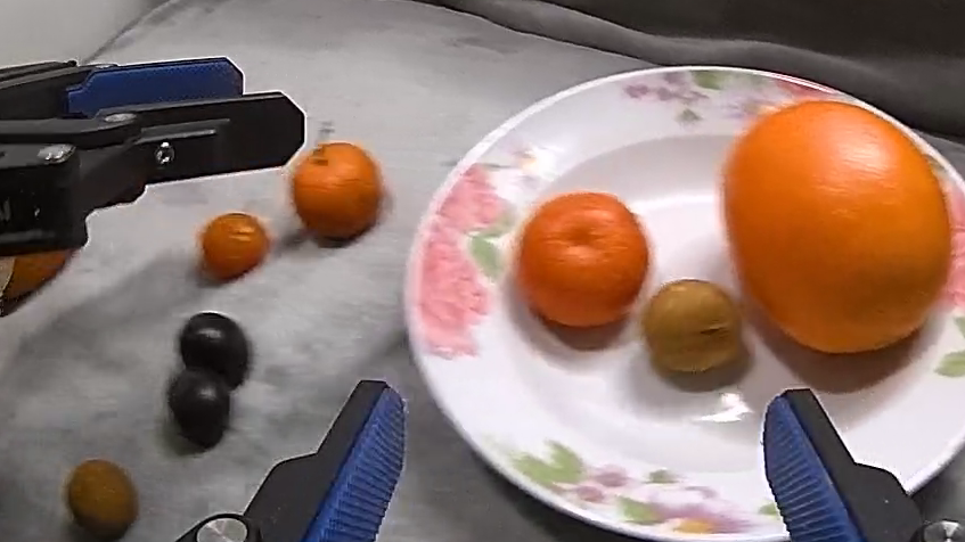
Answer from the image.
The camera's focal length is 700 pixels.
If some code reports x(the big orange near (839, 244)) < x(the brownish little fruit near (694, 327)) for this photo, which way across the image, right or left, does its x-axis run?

left

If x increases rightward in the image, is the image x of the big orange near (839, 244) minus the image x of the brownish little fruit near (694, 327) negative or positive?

positive

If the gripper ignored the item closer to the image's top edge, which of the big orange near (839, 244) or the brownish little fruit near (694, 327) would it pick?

the brownish little fruit

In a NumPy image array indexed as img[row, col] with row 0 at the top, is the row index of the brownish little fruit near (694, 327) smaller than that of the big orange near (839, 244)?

no

